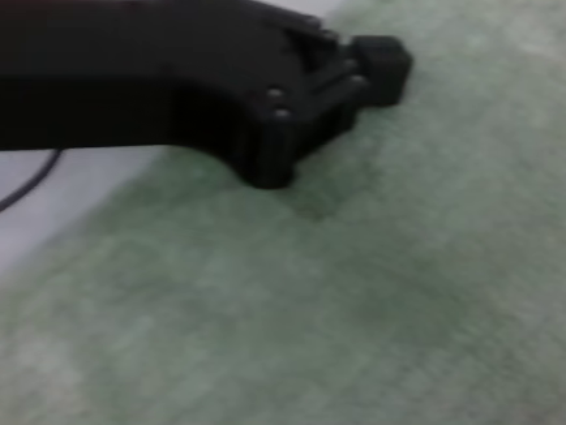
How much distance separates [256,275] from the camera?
0.25m

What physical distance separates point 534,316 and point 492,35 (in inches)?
4.24

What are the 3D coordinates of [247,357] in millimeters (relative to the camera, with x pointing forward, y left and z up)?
(238, 11, -44)

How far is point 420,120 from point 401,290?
0.06 m

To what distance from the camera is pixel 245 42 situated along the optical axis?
0.773 feet

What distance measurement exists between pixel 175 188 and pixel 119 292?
41 mm

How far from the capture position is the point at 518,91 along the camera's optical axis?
0.27 m

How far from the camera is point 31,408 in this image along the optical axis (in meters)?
0.24

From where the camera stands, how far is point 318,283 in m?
0.25

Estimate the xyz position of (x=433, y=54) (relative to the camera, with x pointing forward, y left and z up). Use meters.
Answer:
(0.283, -0.054, 0.057)

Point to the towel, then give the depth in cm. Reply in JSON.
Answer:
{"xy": [402, 326], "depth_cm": 23.4}

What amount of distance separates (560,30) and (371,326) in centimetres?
12.9

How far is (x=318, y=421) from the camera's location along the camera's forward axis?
22.4 cm

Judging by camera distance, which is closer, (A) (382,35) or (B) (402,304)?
(B) (402,304)

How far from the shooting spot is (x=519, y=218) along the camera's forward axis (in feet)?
0.81

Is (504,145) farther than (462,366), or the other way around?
(504,145)

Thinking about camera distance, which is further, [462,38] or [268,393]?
[462,38]

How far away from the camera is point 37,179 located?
283mm
